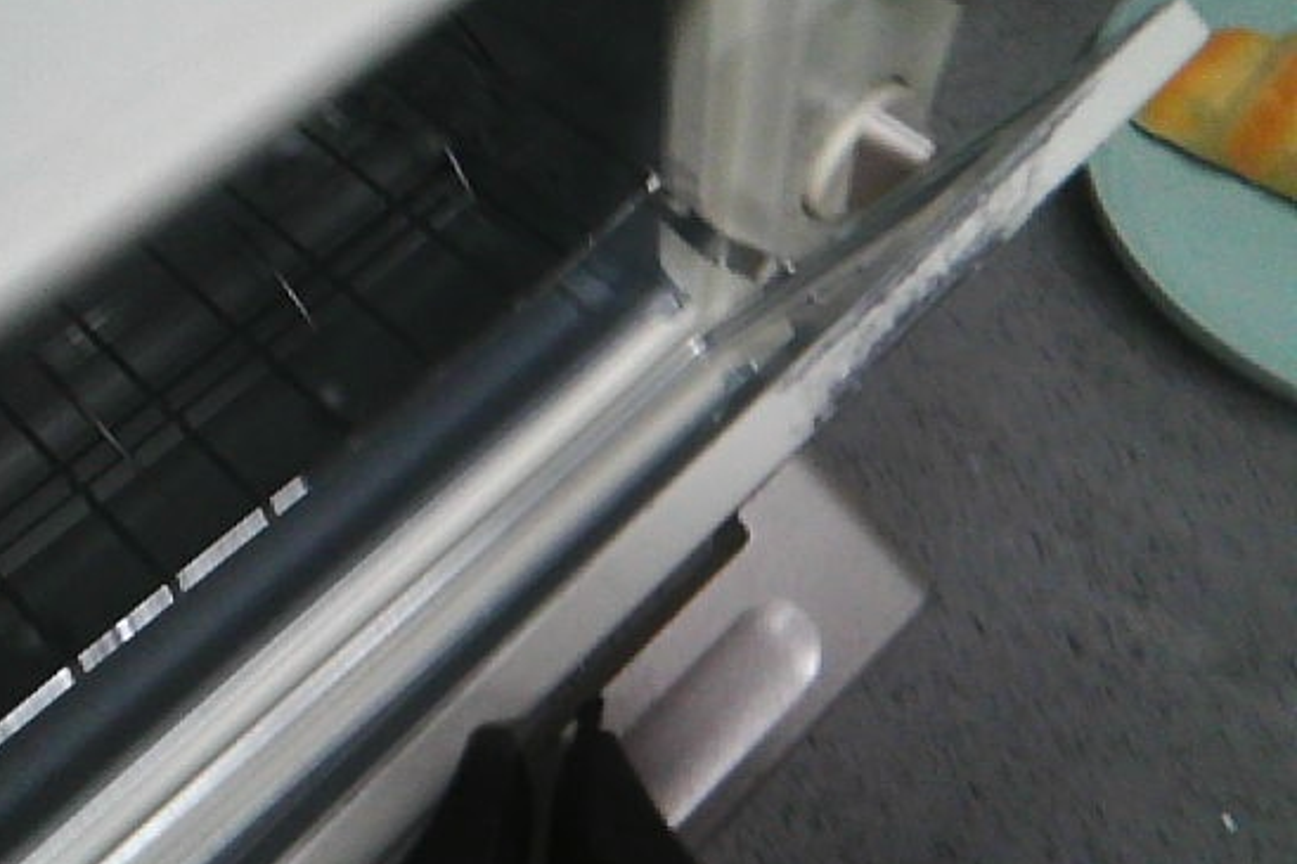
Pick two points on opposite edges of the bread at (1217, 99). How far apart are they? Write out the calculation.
Real size ≈ 4.1 cm
Edges: (1217, 31), (1217, 164)
Size in the image = 164 - 31 = 133 px
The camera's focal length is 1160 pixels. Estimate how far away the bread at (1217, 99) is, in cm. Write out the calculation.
Depth = focal length · real size / size in the image = 1160 · 4.1 / 133 = 35.8 cm
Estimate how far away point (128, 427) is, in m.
0.32
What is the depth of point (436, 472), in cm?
30.0
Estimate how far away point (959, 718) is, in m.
0.29
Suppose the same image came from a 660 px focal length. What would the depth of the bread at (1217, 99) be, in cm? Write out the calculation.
Depth = focal length · real size / size in the image = 660 · 4.1 / 133 = 20.3 cm
